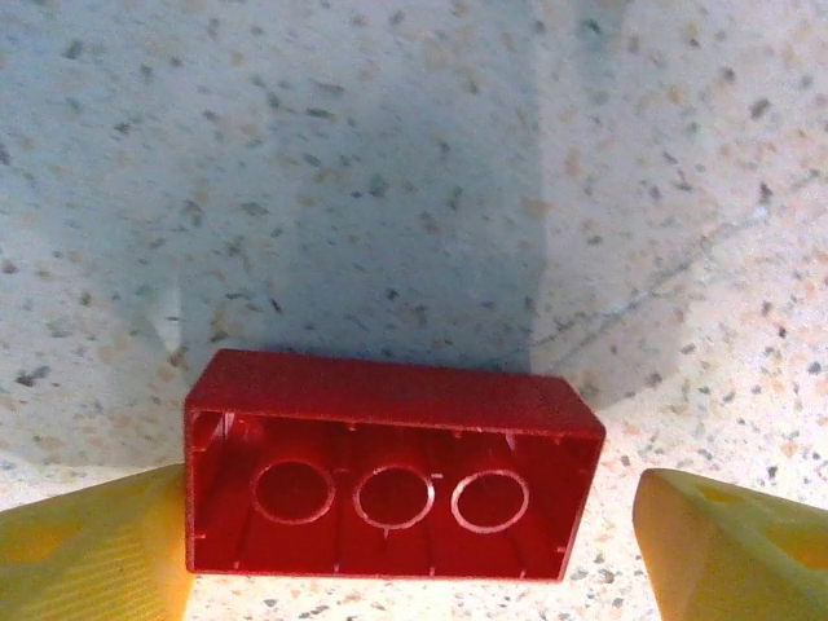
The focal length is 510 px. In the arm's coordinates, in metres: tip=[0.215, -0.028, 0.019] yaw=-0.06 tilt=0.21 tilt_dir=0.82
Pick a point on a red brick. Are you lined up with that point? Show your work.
Red brick: at (390, 467)
Spot straight below the gripper: (420, 494)
Offset right in the image ≈ -0.006 m
Offset up in the image ≈ 0.012 m
Image right, in the arm's axes = (cos(yaw), sin(yaw)) = (cos(-0.06), sin(-0.06)) = (0.998, -0.060)
Image up, in the arm's axes = (-sin(yaw), cos(yaw)) = (0.060, 0.998)
Move = offset right * image right + offset up * image up = -0.006 * (0.998, -0.060) + 0.012 * (0.060, 0.998) = (-0.005, 0.012) m
Goal = tip + move = (0.215, -0.028) + (-0.005, 0.012) = (0.210, -0.016) m
Distance to move = sqrt((-0.005)^2 + 0.012^2) = 0.013 m
Lined up (within 0.02 m)? 0.013 < 0.02, so yes
